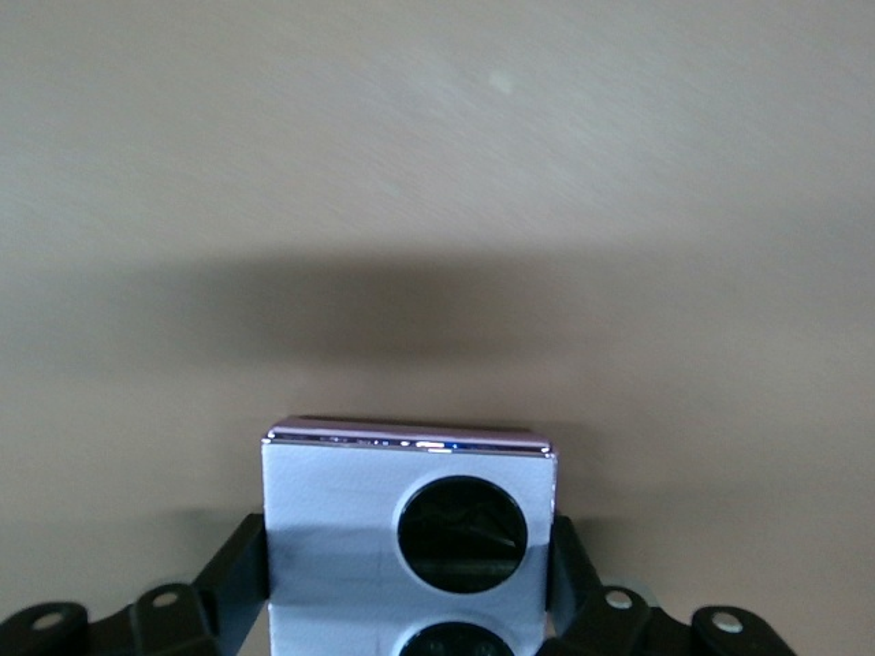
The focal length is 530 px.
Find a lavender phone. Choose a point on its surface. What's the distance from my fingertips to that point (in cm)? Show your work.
Where the fingertips would meet: at (408, 534), depth ≈ 16.4 cm
Lavender phone: at (409, 533), depth ≈ 13.1 cm
Forward = object depth − fingertip depth = 13.1 − 16.4 = -3.3 cm
Right of the fingertips ≈ 0.2 cm
Down from the fingertips ≈ -1.3 cm
Straight-line distance = √(forward² + right² + down²) = √((-3.3)² + 0.2² + (-1.3)²) = 3.6 cm
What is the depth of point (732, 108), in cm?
12.2
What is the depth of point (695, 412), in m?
0.138
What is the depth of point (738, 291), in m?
0.131
